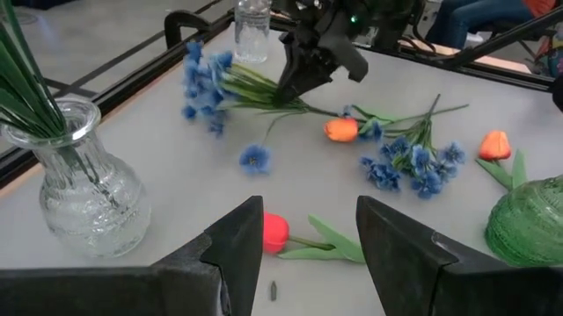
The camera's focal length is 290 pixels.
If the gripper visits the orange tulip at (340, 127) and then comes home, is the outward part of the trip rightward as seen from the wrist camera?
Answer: Yes.
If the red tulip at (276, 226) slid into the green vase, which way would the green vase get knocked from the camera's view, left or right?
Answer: Right.
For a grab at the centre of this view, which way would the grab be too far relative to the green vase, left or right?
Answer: Left.
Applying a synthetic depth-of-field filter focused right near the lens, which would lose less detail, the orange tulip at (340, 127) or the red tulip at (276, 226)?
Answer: The red tulip.
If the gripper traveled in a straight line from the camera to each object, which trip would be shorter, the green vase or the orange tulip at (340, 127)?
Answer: The green vase.
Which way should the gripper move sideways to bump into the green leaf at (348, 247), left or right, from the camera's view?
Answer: Right.
